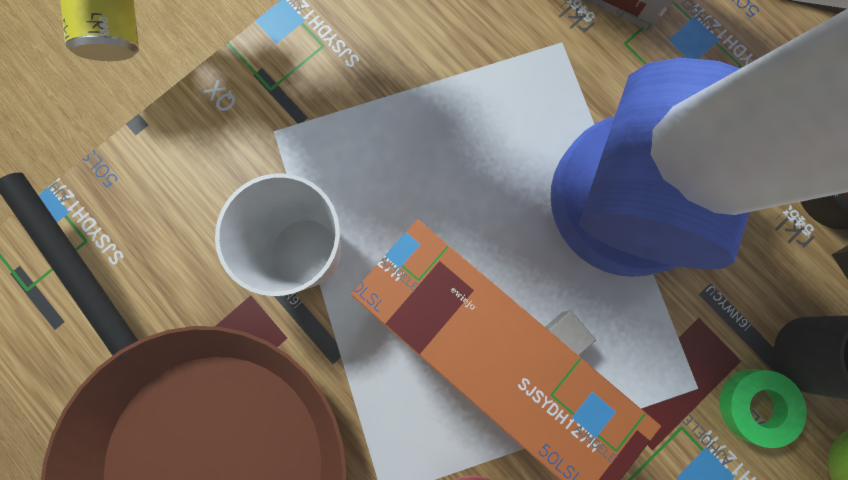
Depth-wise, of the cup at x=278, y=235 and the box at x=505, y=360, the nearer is the box.
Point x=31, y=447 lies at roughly 106.5 centimeters from the camera.
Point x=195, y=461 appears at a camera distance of 48.1 centimeters.
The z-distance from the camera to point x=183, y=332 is 45.9 centimeters.
